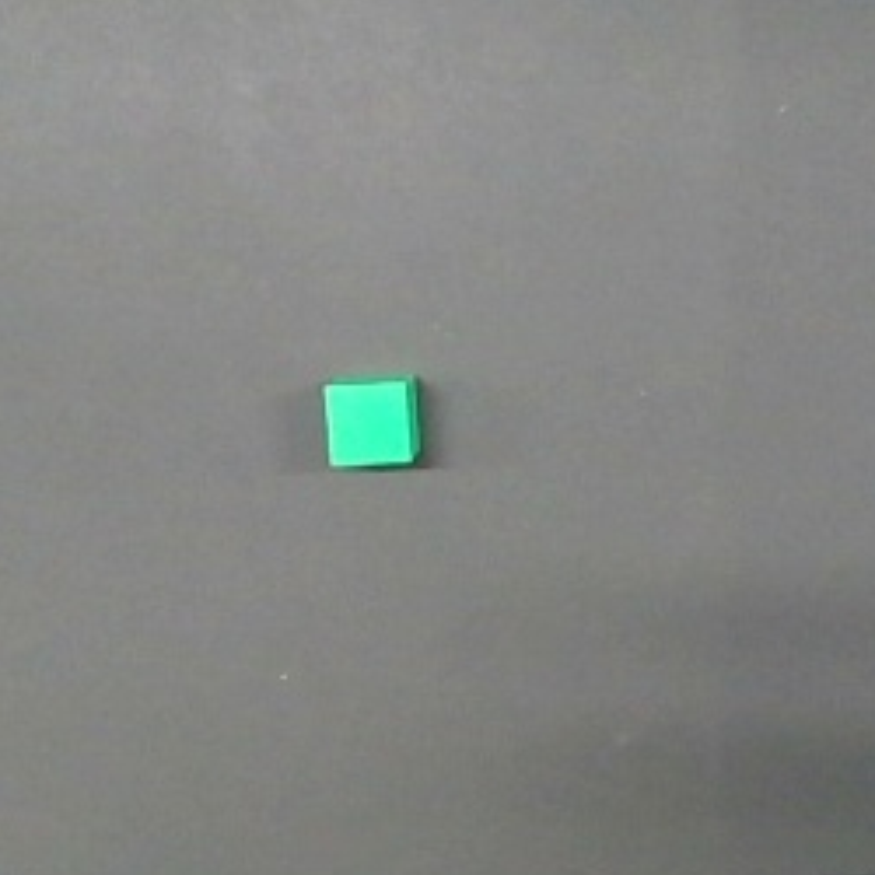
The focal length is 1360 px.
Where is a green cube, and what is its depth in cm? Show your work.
Position in the image: (369, 428)
Edge pixels: (323, 423), (421, 423)
Size in the image = 421 − 323 = 98 px
Physical size ≈ 4.2 cm
Depth = focal length × physical size ÷ size in the image = 1360 × 4.2 ÷ 98 = 58.3 cm
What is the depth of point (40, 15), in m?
0.59
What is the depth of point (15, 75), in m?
0.59
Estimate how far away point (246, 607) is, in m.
0.63
